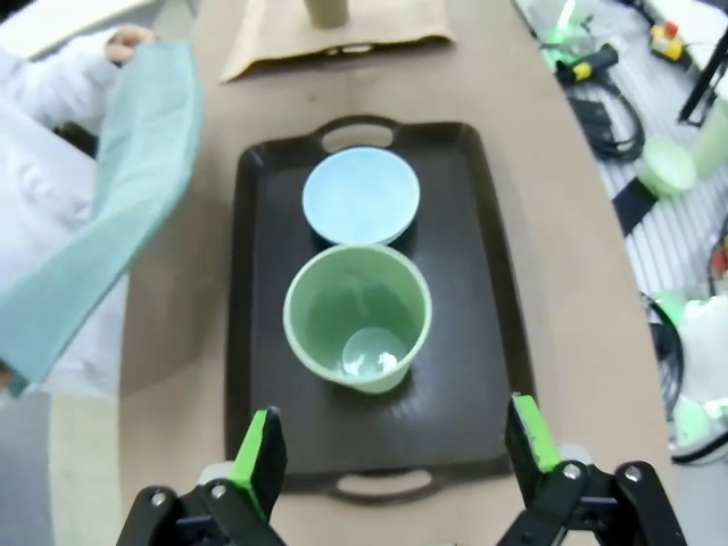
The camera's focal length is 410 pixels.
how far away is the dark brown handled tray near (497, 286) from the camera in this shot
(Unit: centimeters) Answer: Depth: 40.1 cm.
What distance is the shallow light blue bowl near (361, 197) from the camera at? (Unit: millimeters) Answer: 397 mm from the camera.
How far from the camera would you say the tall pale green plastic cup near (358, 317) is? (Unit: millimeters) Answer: About 367 mm.
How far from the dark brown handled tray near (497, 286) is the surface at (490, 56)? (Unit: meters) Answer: Somewhere around 0.376 m.
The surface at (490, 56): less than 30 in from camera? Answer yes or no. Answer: yes
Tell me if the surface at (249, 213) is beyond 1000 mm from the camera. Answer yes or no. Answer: no
